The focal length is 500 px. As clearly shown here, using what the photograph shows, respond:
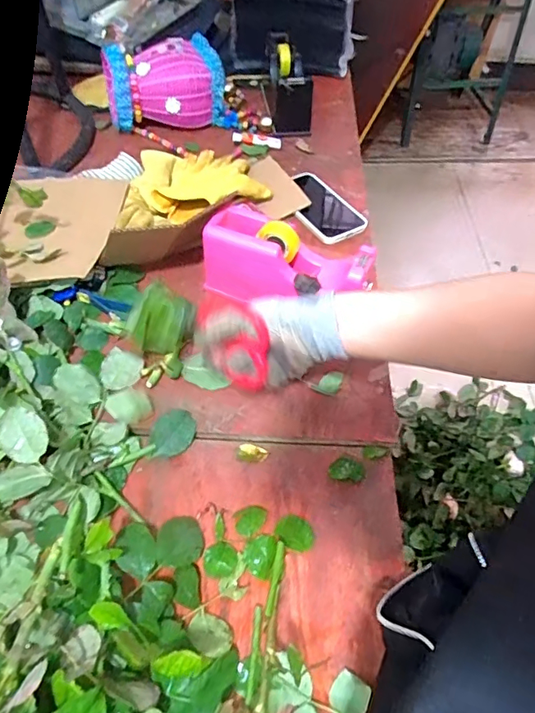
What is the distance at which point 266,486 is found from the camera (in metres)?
0.491

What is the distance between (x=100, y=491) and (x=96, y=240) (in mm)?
345

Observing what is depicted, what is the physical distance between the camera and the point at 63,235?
0.657 meters

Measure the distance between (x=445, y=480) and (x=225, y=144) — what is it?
3.282 ft

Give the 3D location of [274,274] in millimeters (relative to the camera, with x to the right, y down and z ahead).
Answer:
(8, -94, 577)

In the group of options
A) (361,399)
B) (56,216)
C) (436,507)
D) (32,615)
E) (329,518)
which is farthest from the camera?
(436,507)

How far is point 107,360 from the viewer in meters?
0.558

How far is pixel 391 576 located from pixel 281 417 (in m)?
0.185

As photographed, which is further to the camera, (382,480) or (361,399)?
(361,399)

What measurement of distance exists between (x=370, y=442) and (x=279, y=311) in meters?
0.178

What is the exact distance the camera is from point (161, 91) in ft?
2.722

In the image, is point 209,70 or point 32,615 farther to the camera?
point 209,70

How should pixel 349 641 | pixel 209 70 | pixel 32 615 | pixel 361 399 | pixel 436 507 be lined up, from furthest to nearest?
pixel 436 507, pixel 209 70, pixel 361 399, pixel 349 641, pixel 32 615

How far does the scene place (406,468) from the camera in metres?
1.364

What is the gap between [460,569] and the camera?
0.354m

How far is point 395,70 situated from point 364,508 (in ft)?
8.301

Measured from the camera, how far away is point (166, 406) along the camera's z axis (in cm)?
53.9

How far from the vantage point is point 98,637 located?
355 mm

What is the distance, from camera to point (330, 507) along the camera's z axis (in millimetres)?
477

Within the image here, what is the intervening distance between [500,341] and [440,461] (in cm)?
109.2

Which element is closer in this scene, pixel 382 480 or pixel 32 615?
pixel 32 615

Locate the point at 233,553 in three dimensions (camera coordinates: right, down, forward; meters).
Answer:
(-0.030, 0.174, 0.443)

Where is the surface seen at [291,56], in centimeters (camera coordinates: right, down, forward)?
(4.3, -53.4, 89.2)
